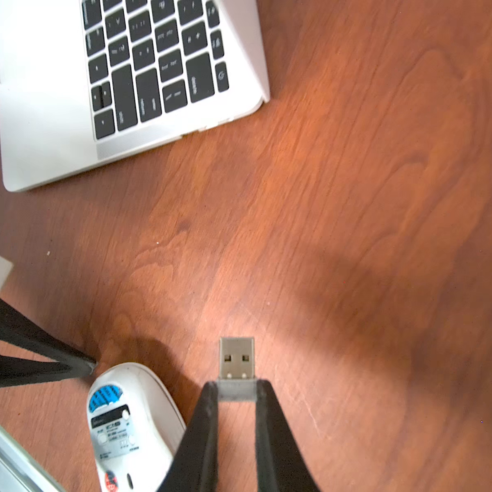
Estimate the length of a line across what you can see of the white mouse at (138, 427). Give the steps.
Actual size ≈ 5.4 cm
Edges: (91, 436), (182, 419)
Apparent size = √((182 − 91)² + (436 − 419)²) = 93 px
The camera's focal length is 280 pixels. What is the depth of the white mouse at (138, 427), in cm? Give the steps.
Distance = focal length × actual size / apparent size = 280 × 5.4 / 93 = 16.3 cm
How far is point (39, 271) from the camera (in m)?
0.220
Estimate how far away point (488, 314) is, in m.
0.129
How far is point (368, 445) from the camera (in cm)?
14.3
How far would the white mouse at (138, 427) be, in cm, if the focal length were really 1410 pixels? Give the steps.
Distance = focal length × actual size / apparent size = 1410 × 5.4 / 93 = 81.9 cm
